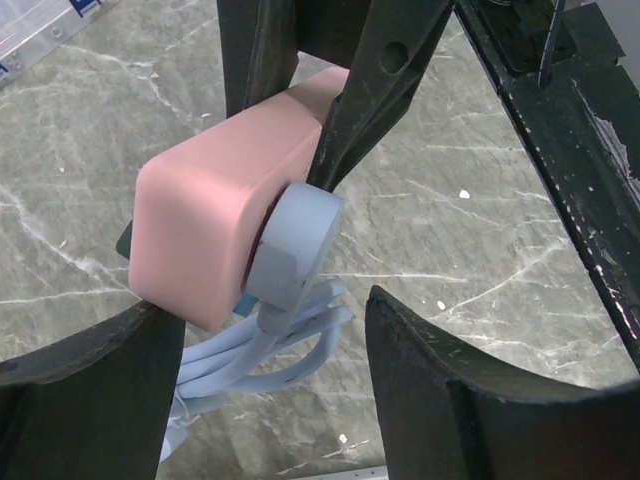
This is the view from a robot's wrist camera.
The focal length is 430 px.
What's the range from the camera to the point at (580, 317)? -> About 389 millimetres.
What distance separates the point at (47, 408) from the camera? -> I'd estimate 62 millimetres.
Is it the case that the point at (506, 343) is closer to the camera than the point at (191, 243)? -> No
Could you estimate how far the point at (619, 334) is from the camera? -> It's about 387 millimetres away.
